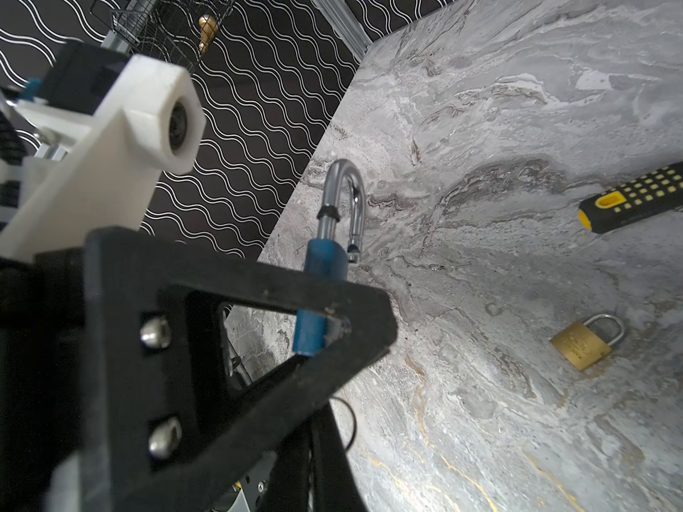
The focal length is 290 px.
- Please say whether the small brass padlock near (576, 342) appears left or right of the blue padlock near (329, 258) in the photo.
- Right.
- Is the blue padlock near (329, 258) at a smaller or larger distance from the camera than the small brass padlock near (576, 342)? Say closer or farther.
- Closer.
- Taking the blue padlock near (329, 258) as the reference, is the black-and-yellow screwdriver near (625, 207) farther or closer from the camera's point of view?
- Farther.
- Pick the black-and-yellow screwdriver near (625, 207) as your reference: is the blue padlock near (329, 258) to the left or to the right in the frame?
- Left.
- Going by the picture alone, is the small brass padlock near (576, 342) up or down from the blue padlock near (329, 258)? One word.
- Down.
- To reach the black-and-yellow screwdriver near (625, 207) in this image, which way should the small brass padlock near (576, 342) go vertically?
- Up.
